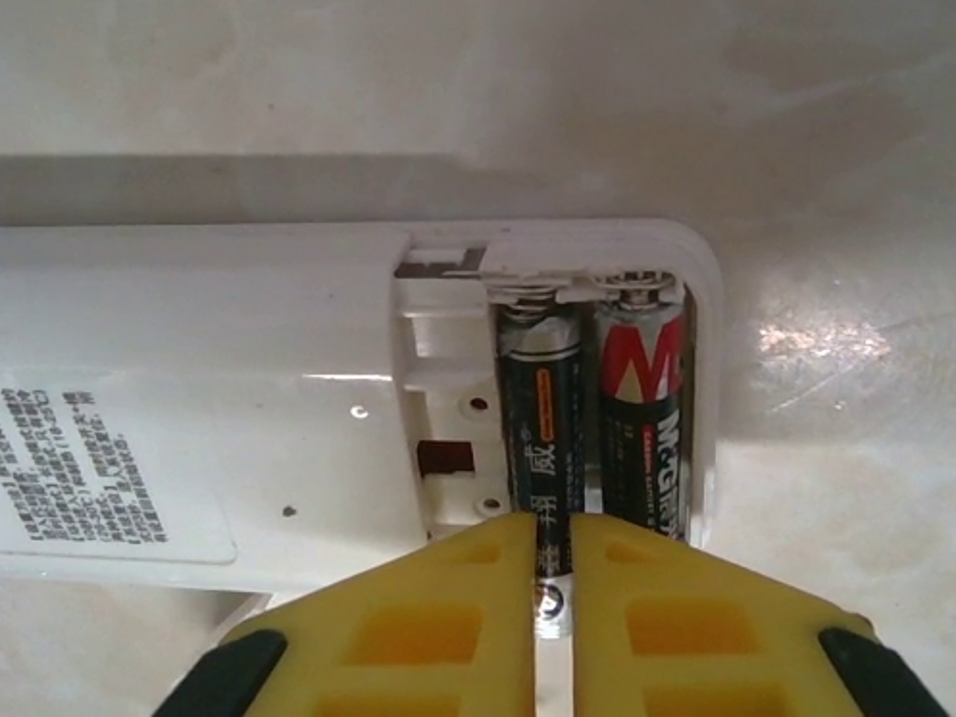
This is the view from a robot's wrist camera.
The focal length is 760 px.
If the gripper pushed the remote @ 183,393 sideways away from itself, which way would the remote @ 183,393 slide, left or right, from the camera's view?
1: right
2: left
2
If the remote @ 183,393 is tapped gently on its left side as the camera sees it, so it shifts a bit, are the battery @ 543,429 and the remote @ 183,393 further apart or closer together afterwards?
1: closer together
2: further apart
1
